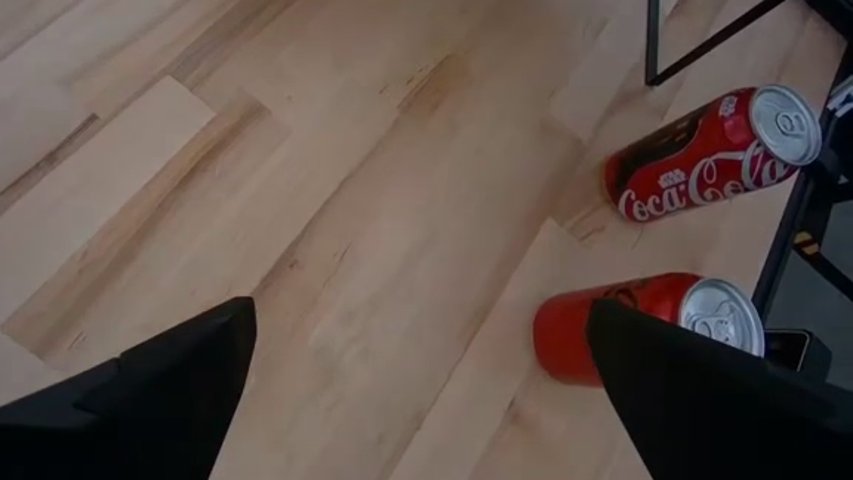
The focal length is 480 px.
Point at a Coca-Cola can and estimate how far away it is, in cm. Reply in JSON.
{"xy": [732, 150], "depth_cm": 29.0}
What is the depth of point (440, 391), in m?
0.318
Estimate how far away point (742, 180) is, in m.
0.295
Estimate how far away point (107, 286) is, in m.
0.277
